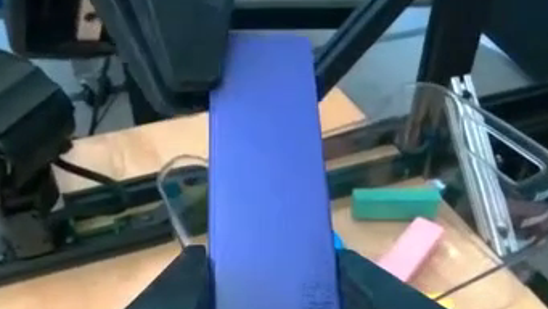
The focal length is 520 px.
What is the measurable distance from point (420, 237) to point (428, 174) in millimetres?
93

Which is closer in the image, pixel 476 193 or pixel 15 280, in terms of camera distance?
pixel 15 280

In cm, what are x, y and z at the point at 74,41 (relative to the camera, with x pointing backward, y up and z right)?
(-20.4, 4.5, -8.0)

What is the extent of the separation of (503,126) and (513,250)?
0.354 feet

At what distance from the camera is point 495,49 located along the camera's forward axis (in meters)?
2.453

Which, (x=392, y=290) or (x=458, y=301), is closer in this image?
(x=392, y=290)

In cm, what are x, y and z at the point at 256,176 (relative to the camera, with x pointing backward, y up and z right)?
(-10.5, -0.4, -0.4)

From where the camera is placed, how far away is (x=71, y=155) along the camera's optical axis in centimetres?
53.5

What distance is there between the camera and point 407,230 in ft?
1.441

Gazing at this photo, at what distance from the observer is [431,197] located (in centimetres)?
46.8

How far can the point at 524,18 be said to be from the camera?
7.409 ft

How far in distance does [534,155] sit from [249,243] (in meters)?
0.353

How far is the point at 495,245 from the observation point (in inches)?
17.67

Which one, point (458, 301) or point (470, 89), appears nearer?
point (458, 301)

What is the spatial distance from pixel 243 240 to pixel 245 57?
1.79 inches

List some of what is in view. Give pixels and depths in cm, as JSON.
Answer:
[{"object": "bar", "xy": [264, 201], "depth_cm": 10.2}]

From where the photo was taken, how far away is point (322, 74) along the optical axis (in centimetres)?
41.8

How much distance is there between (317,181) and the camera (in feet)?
0.348
